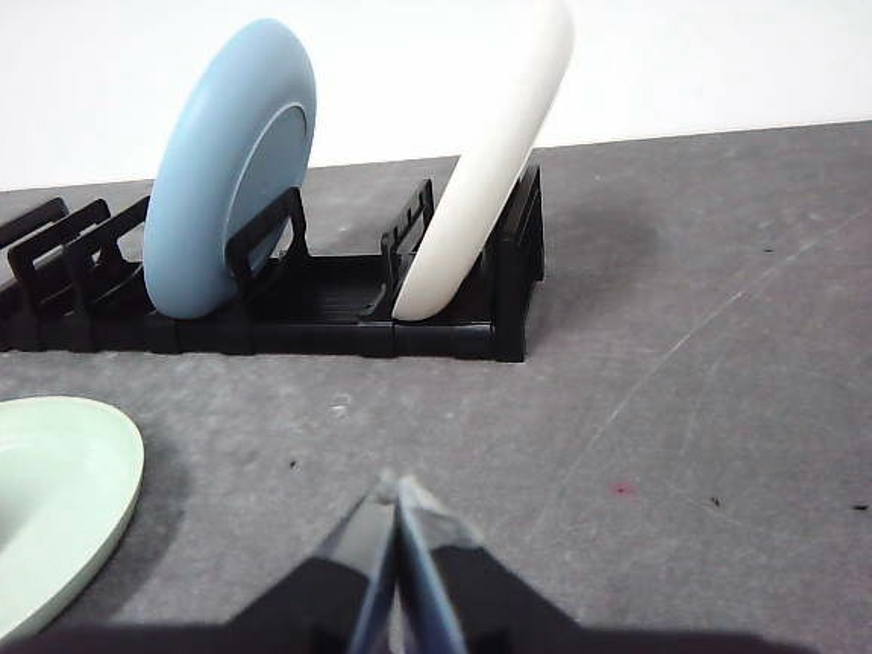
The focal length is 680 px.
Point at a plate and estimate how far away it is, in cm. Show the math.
Location: (240, 144)
Endpoints: (160, 310), (296, 39)
Apparent size = √((296 − 160)² + (310 − 39)²) = 303 px
Actual size ≈ 17.9 cm
Distance = focal length × actual size ÷ apparent size = 680 × 17.9 ÷ 303 = 40.2 cm
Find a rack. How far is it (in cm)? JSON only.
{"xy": [75, 296], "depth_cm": 50.4}
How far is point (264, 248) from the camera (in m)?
0.478
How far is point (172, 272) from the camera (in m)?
0.394
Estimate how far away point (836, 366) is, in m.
0.342
